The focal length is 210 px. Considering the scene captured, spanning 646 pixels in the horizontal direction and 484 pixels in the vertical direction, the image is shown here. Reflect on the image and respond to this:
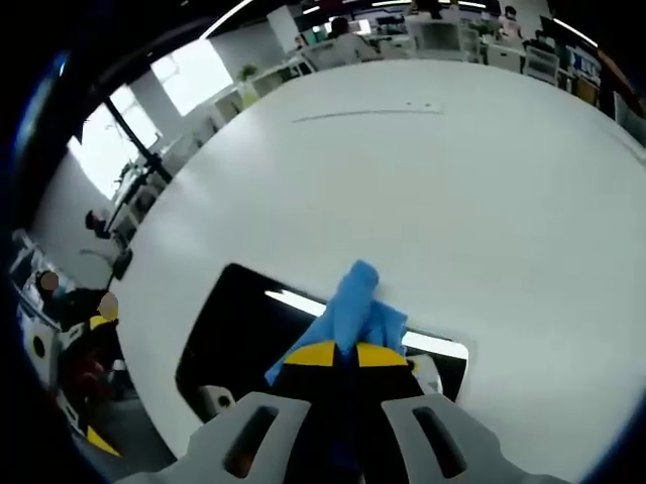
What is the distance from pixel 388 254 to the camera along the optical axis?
164 millimetres

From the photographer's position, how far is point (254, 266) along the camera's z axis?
0.200 meters

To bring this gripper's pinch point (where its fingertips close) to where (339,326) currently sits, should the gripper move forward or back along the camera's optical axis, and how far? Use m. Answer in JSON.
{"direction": "back", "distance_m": 0.020}

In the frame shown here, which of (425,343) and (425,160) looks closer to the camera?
(425,343)

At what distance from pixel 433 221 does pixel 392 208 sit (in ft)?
0.131

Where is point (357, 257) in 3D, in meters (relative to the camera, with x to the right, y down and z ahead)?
(0.018, 0.009, 0.171)

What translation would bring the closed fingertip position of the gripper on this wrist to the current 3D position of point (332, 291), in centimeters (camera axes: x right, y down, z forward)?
(-1.4, -2.1, 3.4)

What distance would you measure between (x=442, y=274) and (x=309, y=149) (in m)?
0.253

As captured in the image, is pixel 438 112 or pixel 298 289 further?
pixel 438 112

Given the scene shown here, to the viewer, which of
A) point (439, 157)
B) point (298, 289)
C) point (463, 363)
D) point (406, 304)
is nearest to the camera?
point (463, 363)

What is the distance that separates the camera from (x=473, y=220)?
155mm

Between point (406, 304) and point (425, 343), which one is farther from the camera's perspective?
point (406, 304)

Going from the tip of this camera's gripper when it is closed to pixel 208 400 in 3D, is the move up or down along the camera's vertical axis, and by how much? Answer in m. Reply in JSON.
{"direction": "down", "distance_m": 0.085}

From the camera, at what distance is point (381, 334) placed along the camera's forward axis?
10.7 centimetres

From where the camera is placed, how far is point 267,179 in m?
0.282

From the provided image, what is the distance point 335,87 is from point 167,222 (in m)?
0.555

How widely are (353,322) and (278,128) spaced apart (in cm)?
43.5

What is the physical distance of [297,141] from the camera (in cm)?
32.4

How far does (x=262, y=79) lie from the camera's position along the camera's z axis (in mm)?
2688

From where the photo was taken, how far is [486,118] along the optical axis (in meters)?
0.229

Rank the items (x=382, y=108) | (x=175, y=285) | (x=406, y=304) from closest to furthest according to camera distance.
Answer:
(x=406, y=304), (x=175, y=285), (x=382, y=108)

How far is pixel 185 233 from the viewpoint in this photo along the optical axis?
29.2cm

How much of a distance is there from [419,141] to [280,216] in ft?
0.636

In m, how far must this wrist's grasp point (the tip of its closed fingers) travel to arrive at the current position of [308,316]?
0.039

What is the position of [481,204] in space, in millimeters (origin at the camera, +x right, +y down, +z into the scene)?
(134, -39, 159)

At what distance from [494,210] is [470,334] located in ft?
0.370

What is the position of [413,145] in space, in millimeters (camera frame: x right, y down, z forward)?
(96, -125, 230)
